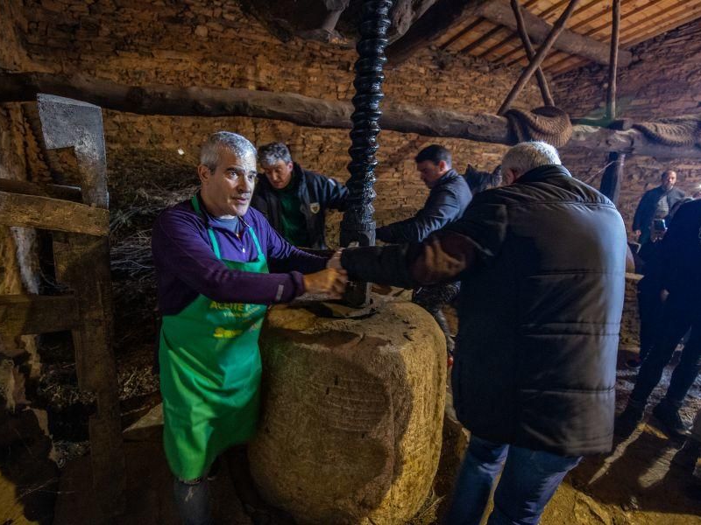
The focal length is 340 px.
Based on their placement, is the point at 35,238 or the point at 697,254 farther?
the point at 35,238

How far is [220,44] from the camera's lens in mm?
5600

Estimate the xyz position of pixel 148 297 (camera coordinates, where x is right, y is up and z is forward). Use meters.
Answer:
(-2.90, -0.51, 4.84)

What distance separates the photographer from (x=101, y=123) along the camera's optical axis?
1.51 metres

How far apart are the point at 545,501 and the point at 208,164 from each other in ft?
7.66

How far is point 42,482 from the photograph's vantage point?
82.8 inches

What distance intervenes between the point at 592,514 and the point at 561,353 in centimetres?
205

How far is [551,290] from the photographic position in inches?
56.0

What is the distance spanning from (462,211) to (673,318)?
2370 millimetres

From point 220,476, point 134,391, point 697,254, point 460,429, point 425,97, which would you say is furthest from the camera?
point 425,97

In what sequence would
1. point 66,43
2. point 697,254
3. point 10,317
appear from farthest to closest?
1. point 66,43
2. point 697,254
3. point 10,317

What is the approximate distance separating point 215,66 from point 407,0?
484 centimetres

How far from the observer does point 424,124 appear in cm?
432

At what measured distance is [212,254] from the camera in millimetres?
1458

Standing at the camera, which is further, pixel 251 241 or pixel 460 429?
pixel 460 429

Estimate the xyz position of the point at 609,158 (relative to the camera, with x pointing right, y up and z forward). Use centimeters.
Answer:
(471, 189, 615)

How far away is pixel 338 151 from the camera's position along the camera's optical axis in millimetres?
6926

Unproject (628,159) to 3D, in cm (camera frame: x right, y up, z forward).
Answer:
(628, 232, 763)

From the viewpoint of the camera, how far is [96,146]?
5.07 feet

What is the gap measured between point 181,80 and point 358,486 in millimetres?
6186

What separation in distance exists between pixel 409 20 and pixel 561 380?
7.11 ft

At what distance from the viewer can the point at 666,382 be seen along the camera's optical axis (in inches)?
193

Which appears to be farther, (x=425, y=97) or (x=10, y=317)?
(x=425, y=97)
